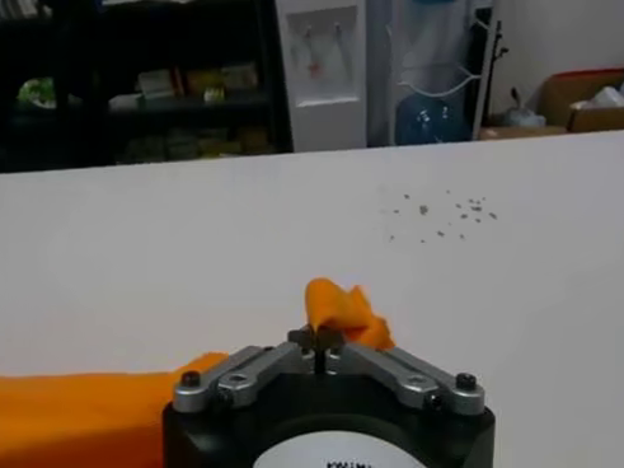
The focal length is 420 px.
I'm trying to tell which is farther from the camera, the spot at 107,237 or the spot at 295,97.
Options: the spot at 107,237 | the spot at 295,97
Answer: the spot at 295,97
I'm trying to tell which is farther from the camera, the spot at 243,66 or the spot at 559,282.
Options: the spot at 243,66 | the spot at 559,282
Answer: the spot at 243,66
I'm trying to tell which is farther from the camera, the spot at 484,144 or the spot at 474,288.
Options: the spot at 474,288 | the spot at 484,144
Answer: the spot at 484,144
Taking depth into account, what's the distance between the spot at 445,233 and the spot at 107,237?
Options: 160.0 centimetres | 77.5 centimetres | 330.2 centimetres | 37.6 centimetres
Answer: 37.6 centimetres
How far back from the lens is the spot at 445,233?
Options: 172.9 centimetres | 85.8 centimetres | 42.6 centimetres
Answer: 42.6 centimetres
